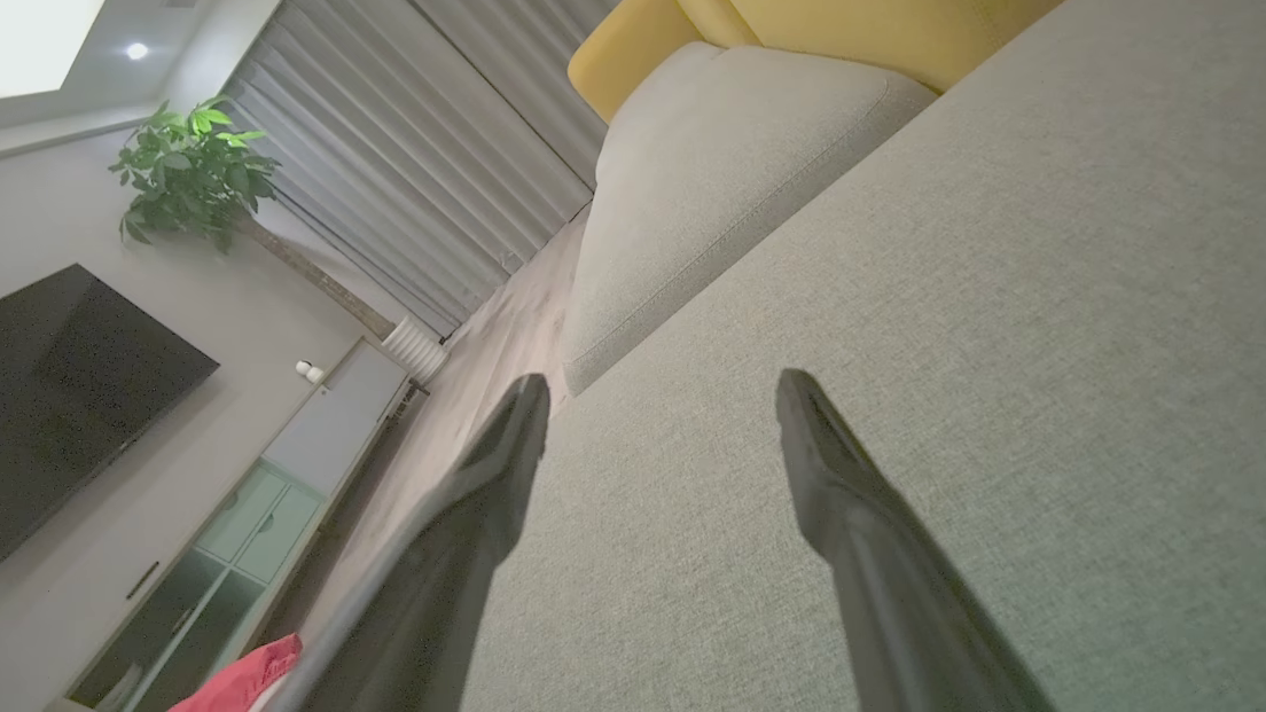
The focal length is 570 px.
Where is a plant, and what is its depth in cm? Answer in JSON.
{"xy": [190, 169], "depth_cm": 292.6}
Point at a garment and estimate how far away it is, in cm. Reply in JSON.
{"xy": [248, 678], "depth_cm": 45.6}
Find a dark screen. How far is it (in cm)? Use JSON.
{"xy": [28, 408], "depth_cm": 199.4}
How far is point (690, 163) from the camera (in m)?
0.857
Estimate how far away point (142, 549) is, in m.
2.081
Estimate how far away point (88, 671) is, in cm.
160.2
